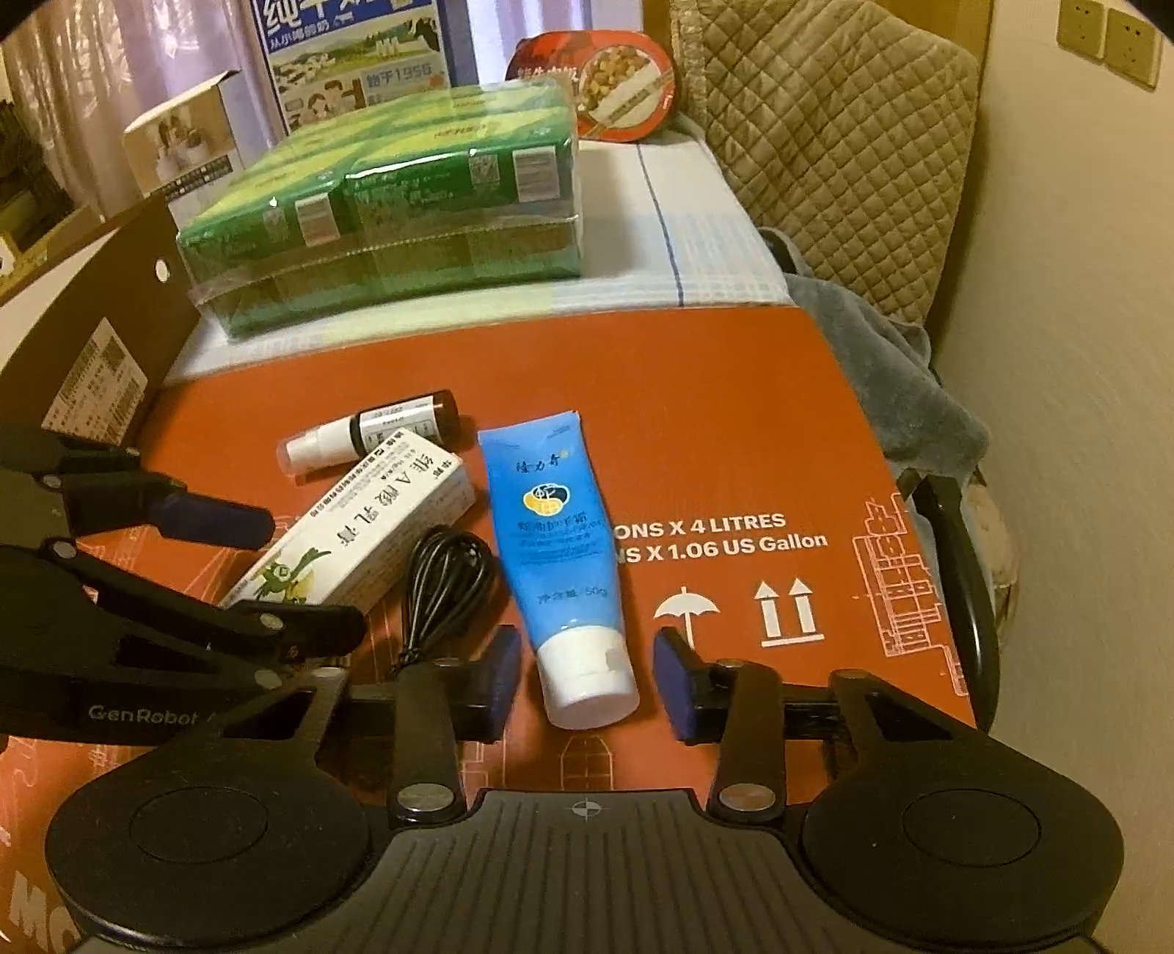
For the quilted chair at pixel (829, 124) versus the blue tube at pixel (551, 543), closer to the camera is the blue tube.
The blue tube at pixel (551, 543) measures 0.038 metres across.
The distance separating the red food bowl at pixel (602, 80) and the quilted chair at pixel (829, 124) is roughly 0.287 metres.
